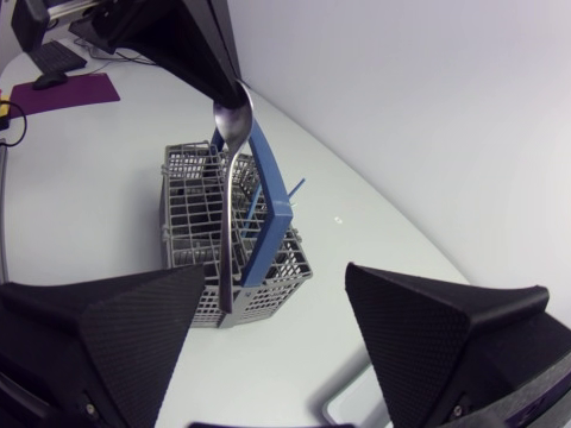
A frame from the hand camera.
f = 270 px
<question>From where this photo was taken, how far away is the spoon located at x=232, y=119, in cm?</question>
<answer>14.5</answer>
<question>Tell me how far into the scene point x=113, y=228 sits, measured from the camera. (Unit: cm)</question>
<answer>34.8</answer>
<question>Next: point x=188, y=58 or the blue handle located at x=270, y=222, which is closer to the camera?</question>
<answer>point x=188, y=58</answer>
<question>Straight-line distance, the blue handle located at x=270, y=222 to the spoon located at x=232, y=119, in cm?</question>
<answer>8.5</answer>
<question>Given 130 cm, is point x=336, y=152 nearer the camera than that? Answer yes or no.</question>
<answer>yes</answer>
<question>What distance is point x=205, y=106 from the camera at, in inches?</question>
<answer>29.6</answer>
